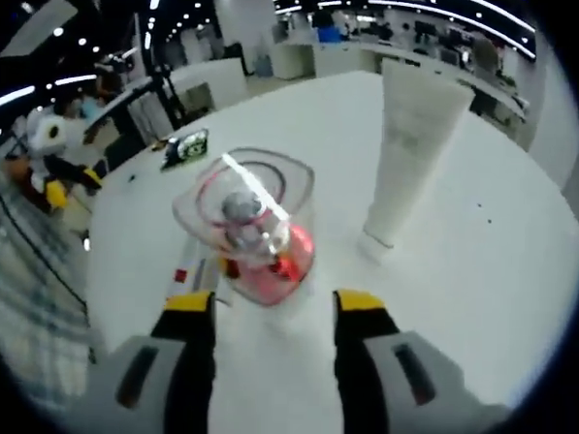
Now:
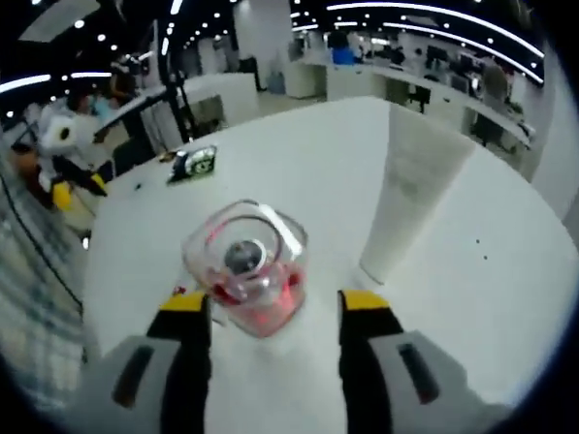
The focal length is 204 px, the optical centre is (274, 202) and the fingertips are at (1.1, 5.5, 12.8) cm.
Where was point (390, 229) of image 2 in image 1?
[392, 187]
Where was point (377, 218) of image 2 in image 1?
[379, 184]
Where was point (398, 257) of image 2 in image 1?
[403, 216]
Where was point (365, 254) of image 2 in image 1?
[368, 220]
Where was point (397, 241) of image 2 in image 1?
[400, 201]
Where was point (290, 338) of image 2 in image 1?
[299, 318]
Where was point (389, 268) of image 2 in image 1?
[395, 229]
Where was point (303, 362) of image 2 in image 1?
[312, 345]
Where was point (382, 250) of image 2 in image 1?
[386, 212]
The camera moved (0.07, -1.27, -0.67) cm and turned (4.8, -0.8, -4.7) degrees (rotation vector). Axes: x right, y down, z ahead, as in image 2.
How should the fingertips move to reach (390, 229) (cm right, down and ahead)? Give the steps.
Same point in image 1: (392, 187)
Lens distortion: too large to triangulate
Depth by eye ~ 13.6 cm
Right of the camera ~ 8.8 cm
Down from the camera ~ 2.0 cm
Offset = (right, down, depth) - fingertips = (8.8, 2.0, 13.6) - (1.1, 5.5, 12.8) = (7.7, -3.5, 0.8) cm
Between the fingers? no
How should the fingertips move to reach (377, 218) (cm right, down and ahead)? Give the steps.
Same point in image 1: (379, 184)
Lens distortion: too large to triangulate
Depth by eye ~ 14.9 cm
Right of the camera ~ 8.3 cm
Down from the camera ~ 1.3 cm
Offset = (right, down, depth) - fingertips = (8.3, 1.3, 14.9) - (1.1, 5.5, 12.8) = (7.2, -4.2, 2.1) cm
Between the fingers? no
